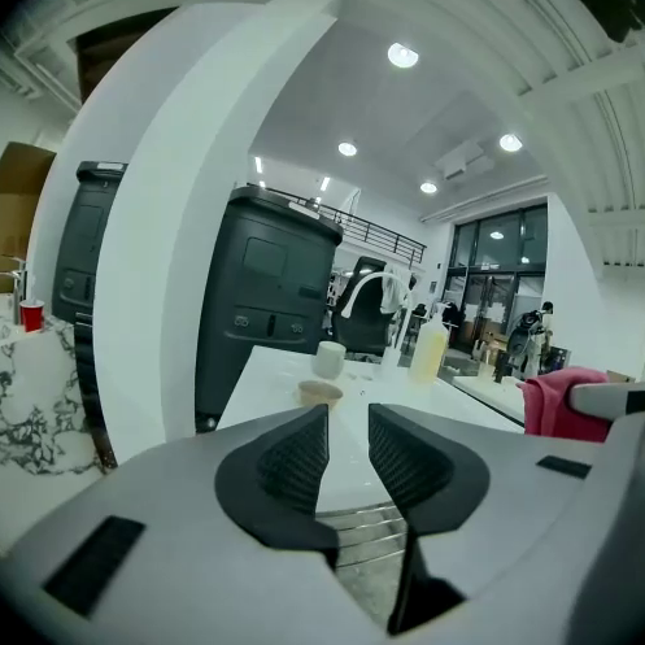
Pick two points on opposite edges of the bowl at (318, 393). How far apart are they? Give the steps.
Real size ≈ 11.0 cm
Edges: (298, 392), (341, 394)
Apparent size = √((341 - 298)² + (394 - 392)²) = 43 px
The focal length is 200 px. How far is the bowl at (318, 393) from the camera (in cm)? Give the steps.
Depth = focal length · real size / apparent size = 200 · 11.0 / 43 = 51.2 cm
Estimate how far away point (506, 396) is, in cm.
75.2
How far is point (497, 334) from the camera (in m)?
4.75
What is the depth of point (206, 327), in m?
0.64
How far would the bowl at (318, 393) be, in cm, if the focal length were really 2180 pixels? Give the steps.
Depth = focal length · real size / apparent size = 2180 · 11.0 / 43 = 557.7 cm
